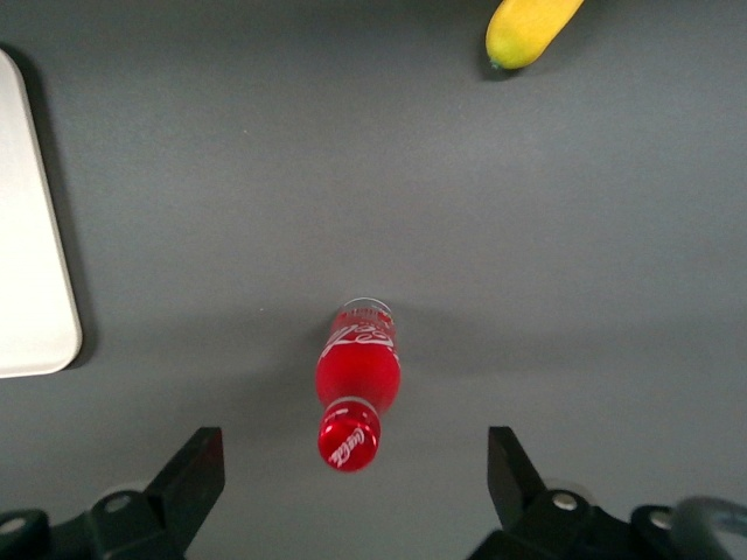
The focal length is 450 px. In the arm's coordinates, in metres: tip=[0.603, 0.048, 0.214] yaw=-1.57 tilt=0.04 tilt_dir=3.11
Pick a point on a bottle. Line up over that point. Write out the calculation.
Bottle: pixel (356, 376)
Spot straight below the gripper: (362, 349)
Error right in the picture ≈ -0.003 m
Error up in the picture ≈ -0.007 m
Picture right, in the arm's axes = (cos(yaw), sin(yaw)) = (cos(-1.57), sin(-1.57)) = (0.001, -1.000)
Picture up, in the arm's axes = (-sin(yaw), cos(yaw)) = (1.000, 0.001)
Move = error right · picture right + error up · picture up = -0.003 · (0.001, -1.000) + (-0.007) · (1.000, 0.001) = (-0.007, 0.003) m
Target = tip + move = (0.603, 0.048) + (-0.007, 0.003) = (0.596, 0.051) m
Length of the move = √((-0.007)² + 0.003²) = 0.008 m
Lined up already (within 0.02 m)? 0.008 < 0.02, so yes
